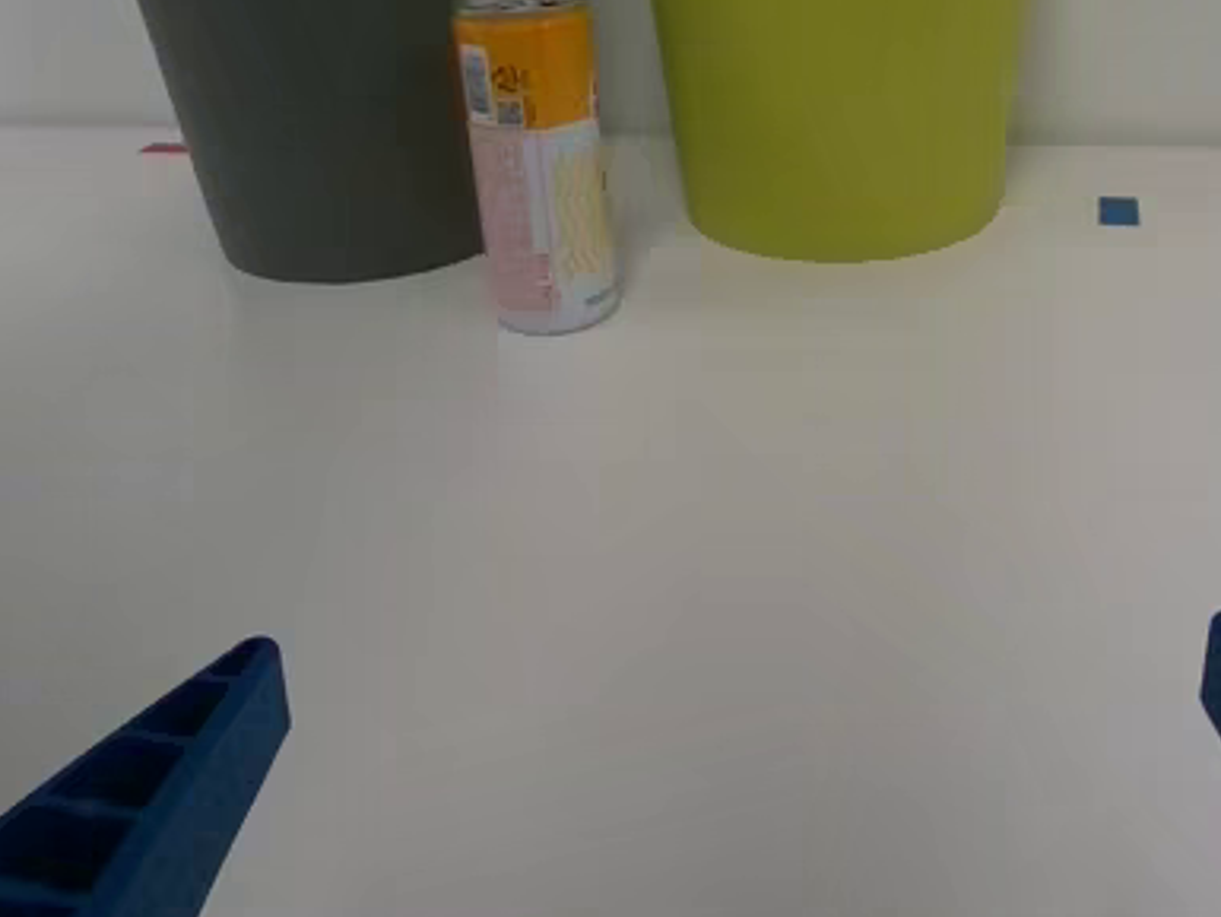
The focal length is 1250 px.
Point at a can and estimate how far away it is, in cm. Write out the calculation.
Position in the image: (528, 77)
Endpoints: (474, 165), (600, 152)
Apparent size = sqrt((600 - 474)^2 + (165 - 152)^2) = 127 px
Real size: about 4.9 cm
Distance from the camera = focal length * real size / apparent size = 1250 * 4.9 / 127 = 48.2 cm
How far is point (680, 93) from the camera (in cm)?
57.5
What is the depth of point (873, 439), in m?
0.427
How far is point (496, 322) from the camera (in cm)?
52.5
